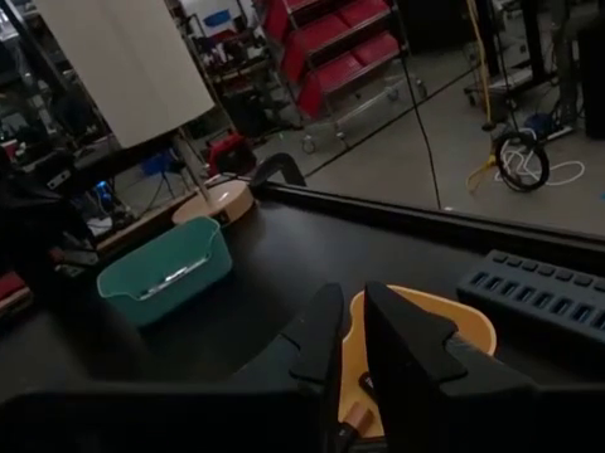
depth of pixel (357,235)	0.479 meters
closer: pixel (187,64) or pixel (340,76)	Pixel (187,64)
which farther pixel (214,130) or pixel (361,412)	Pixel (214,130)
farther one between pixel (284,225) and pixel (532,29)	Pixel (532,29)
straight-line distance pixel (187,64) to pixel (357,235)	0.382 meters
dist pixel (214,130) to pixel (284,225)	4.199 meters
